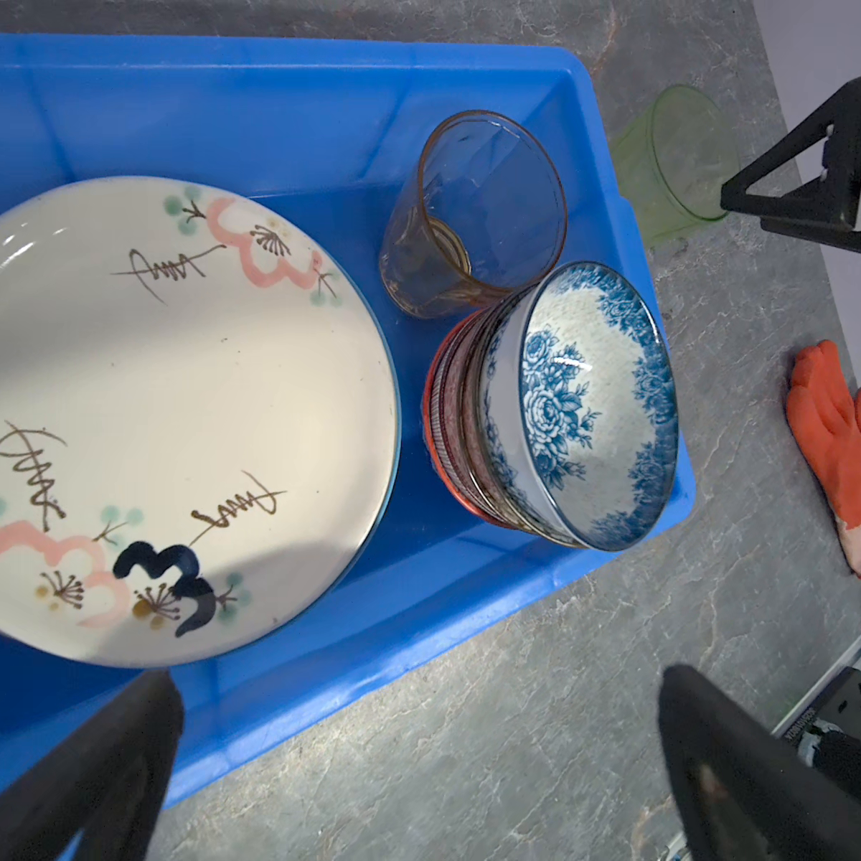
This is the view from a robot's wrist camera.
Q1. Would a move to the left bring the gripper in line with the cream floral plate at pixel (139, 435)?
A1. yes

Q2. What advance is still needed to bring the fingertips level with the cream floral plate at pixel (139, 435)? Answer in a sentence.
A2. The approach depth from the fingertips to the cream floral plate at pixel (139, 435) is about 13.4 cm.

